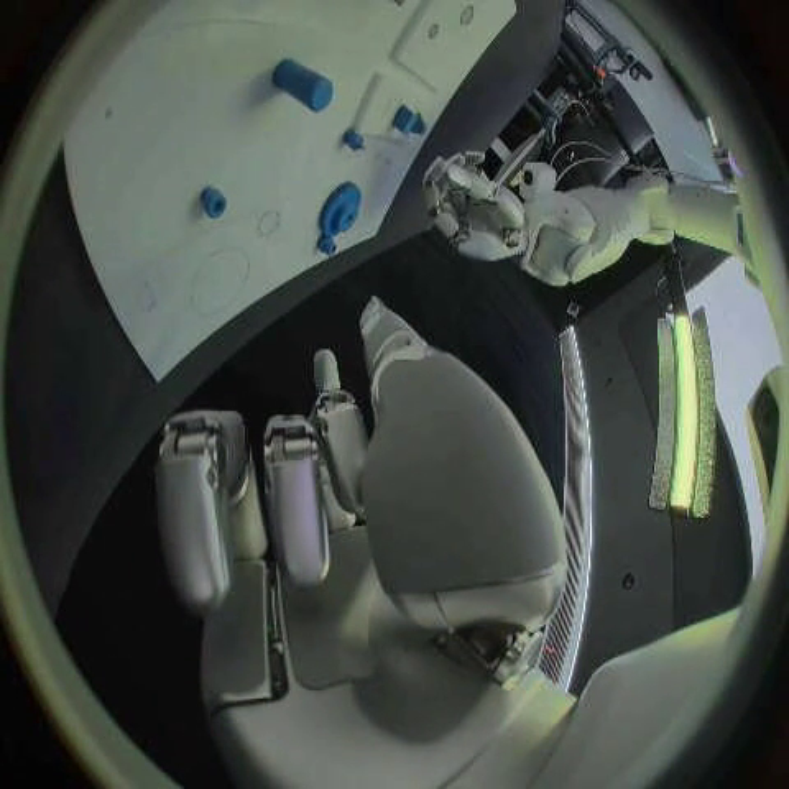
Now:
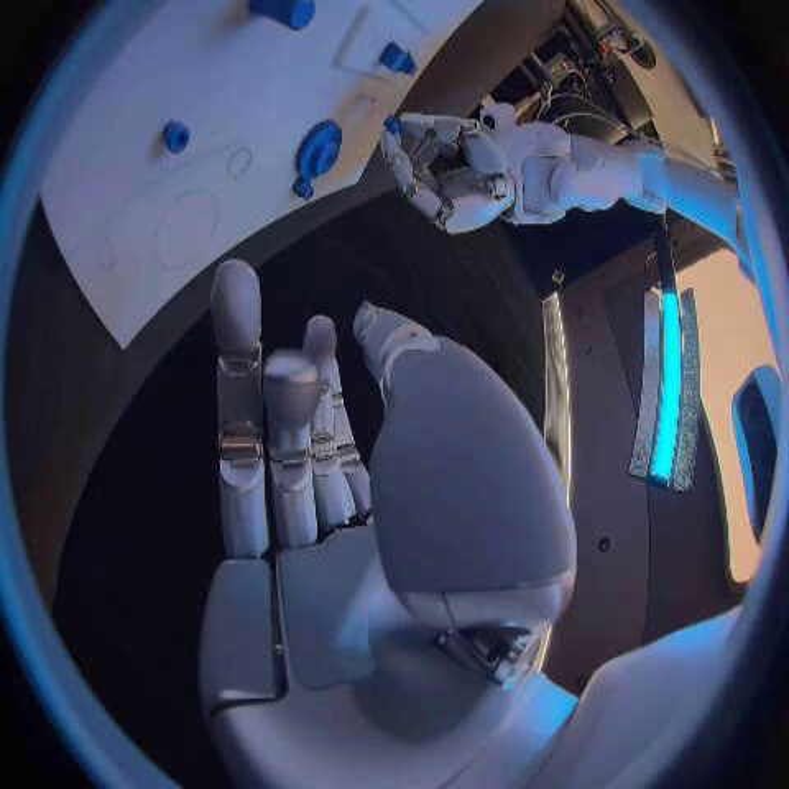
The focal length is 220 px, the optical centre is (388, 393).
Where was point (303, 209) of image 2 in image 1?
[326, 262]
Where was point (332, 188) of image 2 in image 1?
[353, 242]
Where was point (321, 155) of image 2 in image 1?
[342, 214]
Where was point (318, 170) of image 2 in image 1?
[339, 228]
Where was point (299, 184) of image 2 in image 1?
[323, 241]
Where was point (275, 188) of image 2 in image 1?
[301, 244]
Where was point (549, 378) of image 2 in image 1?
[568, 415]
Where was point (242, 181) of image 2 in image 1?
[272, 240]
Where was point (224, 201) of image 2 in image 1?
[255, 257]
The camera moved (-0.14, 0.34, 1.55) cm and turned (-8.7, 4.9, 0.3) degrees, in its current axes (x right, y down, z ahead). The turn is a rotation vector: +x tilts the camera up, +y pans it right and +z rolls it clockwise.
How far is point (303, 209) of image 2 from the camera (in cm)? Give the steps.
In image 1: (326, 262)
Lens distortion: too large to triangulate
Depth by eye ~ 29.0 cm
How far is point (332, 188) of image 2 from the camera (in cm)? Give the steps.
In image 1: (353, 242)
Lens distortion: too large to triangulate
Depth by eye ~ 27.5 cm
